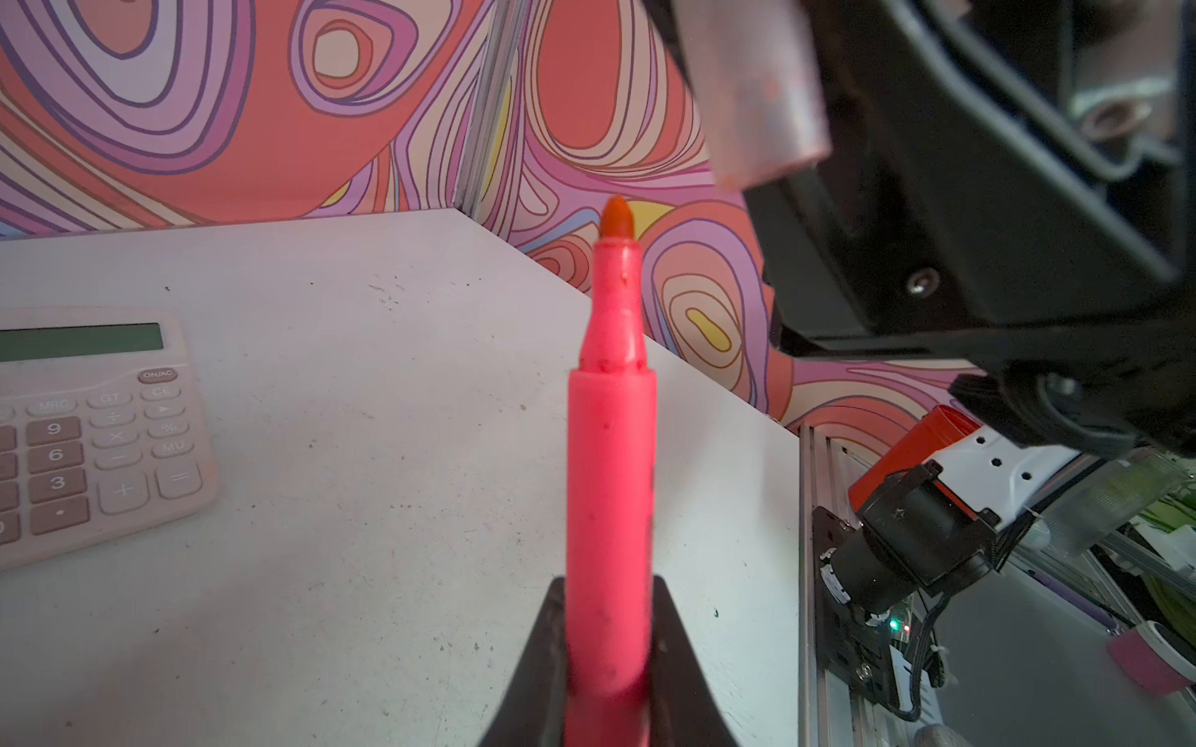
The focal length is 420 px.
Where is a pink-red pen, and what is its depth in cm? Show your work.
Pixel: (611, 453)
Endpoints: (567, 471), (654, 473)
Apparent size = √((654 − 567)² + (473 − 471)²) = 87 px
Actual size ≈ 1.4 cm
Depth = focal length × actual size ÷ apparent size = 420 × 1.4 ÷ 87 = 6.8 cm
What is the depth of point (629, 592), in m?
0.067
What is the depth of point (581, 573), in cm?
6.8
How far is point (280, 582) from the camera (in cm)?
24.1
